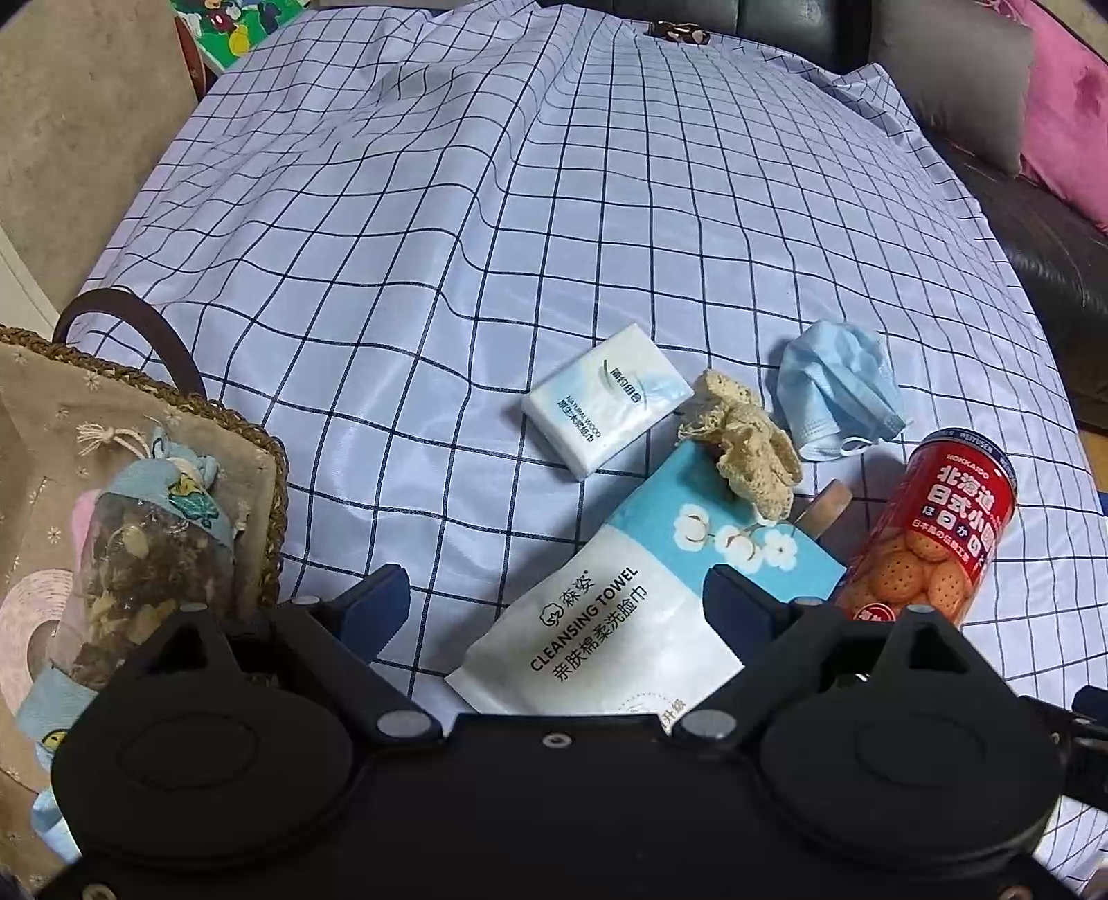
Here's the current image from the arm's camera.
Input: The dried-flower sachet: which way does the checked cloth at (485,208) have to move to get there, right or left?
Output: Left.
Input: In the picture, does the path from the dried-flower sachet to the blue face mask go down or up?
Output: Up.
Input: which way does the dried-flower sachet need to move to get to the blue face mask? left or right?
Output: Right.
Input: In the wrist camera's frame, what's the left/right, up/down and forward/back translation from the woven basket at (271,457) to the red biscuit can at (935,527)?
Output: Right by 28.2 centimeters, down by 3.3 centimeters and forward by 2.0 centimeters.
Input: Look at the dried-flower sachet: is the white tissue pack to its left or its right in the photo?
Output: Right.
